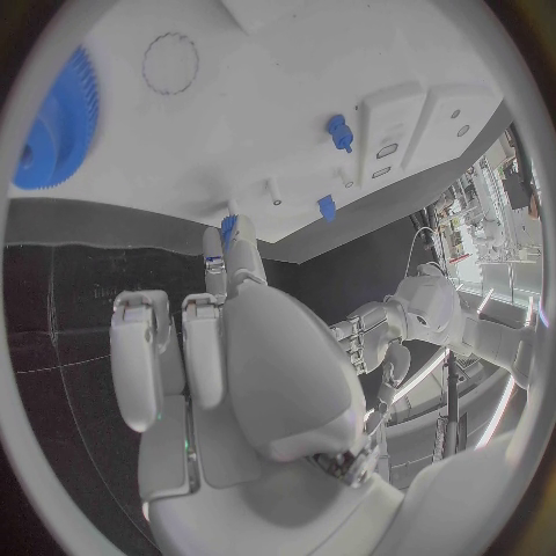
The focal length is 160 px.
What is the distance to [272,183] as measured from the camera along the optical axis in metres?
0.131

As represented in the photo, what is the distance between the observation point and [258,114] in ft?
0.234

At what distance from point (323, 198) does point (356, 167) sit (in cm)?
5.7

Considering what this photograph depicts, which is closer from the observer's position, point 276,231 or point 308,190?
point 308,190

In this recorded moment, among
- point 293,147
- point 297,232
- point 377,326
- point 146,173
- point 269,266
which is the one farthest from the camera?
point 269,266

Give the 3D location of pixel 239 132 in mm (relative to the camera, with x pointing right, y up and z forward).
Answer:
(-21, 71, 79)

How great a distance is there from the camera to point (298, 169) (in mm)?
129

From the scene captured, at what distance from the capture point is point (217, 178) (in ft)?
0.355

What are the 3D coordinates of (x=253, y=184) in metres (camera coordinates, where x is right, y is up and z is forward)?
(-0.018, 0.067, 0.130)

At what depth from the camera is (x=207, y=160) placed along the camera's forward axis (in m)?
0.089

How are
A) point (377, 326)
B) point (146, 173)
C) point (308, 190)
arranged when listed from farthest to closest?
1. point (377, 326)
2. point (308, 190)
3. point (146, 173)

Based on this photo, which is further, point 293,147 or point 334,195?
point 334,195

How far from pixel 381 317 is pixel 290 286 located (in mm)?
768

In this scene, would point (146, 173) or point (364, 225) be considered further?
point (364, 225)

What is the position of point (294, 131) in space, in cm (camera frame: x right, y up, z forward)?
(1.5, 8.1, 8.9)

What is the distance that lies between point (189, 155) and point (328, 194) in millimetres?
170

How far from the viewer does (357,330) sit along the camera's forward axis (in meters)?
0.233

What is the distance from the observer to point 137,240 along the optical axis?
0.433ft

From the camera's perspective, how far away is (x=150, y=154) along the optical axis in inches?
2.49

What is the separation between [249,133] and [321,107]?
4.8cm

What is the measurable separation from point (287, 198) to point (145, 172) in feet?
0.465

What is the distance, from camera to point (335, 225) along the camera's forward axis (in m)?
0.336
